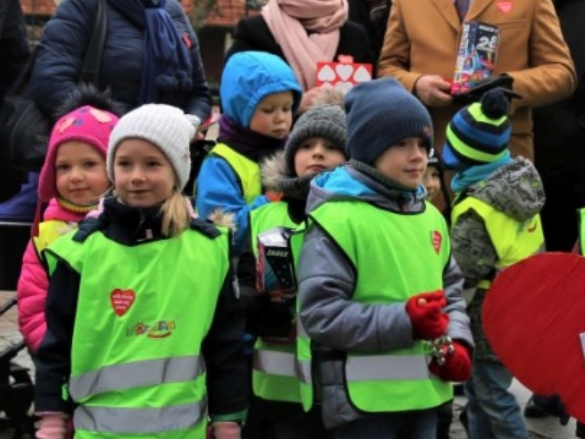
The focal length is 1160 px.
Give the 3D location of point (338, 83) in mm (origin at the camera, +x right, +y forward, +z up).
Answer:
(198, 4977, 585)

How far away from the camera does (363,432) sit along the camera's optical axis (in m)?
3.52

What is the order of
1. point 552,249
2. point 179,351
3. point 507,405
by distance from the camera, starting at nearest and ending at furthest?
point 179,351 → point 507,405 → point 552,249

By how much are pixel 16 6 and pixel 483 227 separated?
2270 millimetres

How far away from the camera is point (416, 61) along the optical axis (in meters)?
5.44

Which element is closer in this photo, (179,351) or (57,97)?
(179,351)

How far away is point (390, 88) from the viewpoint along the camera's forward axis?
365 cm

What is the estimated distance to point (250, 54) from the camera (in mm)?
4451

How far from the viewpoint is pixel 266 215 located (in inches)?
160

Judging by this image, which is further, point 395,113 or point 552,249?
point 552,249

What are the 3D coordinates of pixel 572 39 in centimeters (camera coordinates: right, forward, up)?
(143, 583, 92)

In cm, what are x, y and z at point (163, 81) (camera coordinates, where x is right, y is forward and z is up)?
(-54, 499, 59)

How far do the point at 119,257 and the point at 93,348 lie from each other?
27 cm

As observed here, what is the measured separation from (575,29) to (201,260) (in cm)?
307

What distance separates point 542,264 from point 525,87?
5.69ft

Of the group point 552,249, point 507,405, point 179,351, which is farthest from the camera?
point 552,249

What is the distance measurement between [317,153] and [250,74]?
0.56 metres

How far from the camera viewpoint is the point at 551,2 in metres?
5.50

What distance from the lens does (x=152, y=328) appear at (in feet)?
11.4

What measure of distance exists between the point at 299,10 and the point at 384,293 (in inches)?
79.3

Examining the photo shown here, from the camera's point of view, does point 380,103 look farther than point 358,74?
No

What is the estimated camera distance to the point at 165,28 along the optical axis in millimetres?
5077

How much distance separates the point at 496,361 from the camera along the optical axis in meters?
4.71
